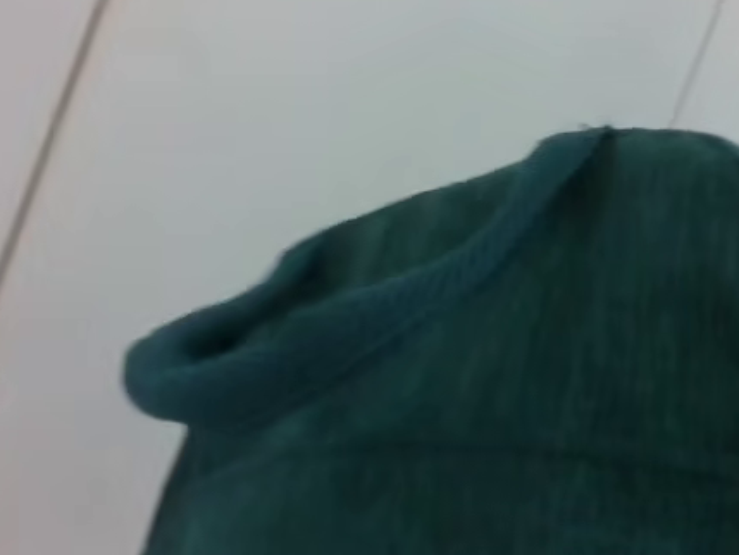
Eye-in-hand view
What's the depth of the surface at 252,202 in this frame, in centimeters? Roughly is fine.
45 centimeters, roughly.
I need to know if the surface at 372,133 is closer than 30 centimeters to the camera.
No
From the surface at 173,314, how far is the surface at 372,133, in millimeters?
~123 millimeters
